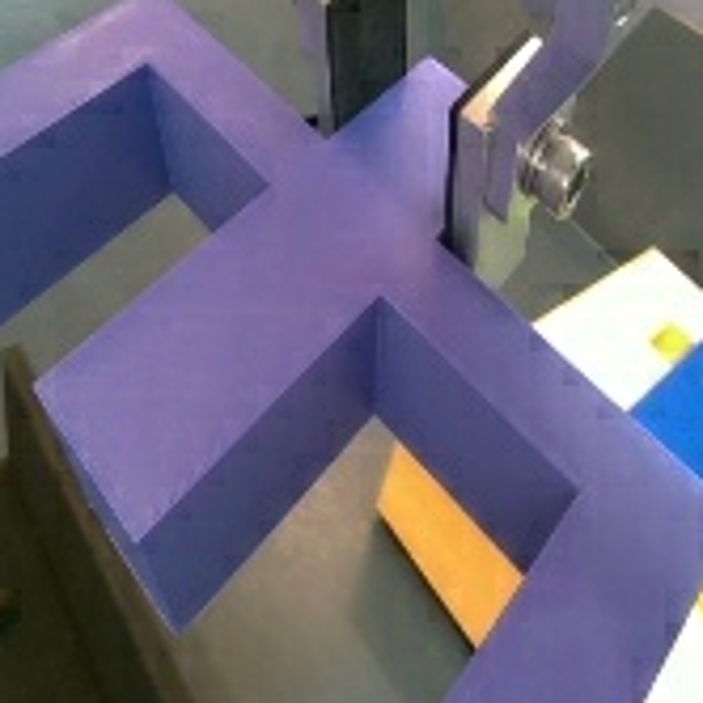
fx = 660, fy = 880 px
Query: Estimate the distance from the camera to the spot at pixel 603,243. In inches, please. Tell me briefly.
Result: 19.8 in, roughly.
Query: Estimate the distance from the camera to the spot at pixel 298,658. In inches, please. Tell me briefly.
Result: 9.9 in, roughly.
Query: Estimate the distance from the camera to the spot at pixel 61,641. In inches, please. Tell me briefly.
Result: 8.9 in, roughly.
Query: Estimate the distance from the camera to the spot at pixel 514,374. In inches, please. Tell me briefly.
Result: 4.6 in, roughly.
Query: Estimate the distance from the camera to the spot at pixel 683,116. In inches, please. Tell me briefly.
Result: 18.0 in, roughly.
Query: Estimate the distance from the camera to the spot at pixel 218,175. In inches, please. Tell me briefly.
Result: 6.2 in, roughly.
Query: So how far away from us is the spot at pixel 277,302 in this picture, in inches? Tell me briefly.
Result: 4.8 in, roughly.
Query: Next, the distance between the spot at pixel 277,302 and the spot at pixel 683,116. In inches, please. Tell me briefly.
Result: About 17.0 in.
